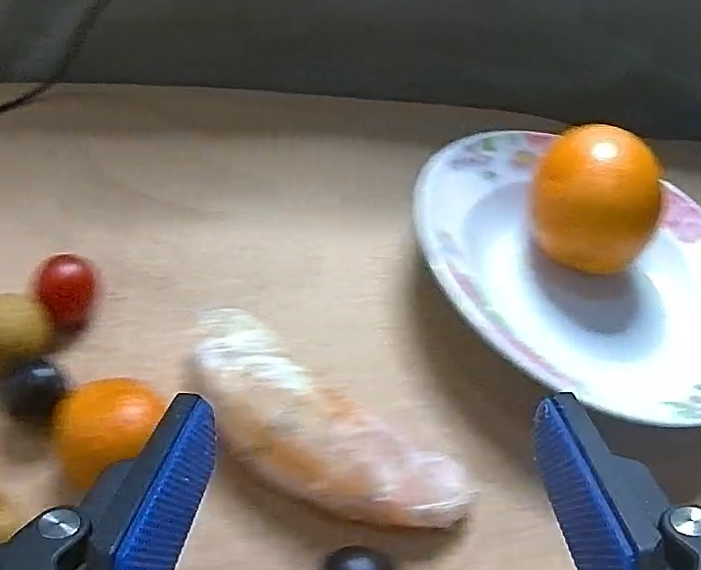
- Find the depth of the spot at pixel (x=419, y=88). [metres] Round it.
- About 0.35 metres.
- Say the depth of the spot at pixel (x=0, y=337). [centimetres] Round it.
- That's 17 centimetres.
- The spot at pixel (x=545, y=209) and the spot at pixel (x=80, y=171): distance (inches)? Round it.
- roughly 8 inches
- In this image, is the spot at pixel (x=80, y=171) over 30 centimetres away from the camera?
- No
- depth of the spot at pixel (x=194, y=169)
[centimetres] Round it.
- 27 centimetres from the camera.
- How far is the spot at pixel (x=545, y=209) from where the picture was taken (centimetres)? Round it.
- Estimated at 25 centimetres.
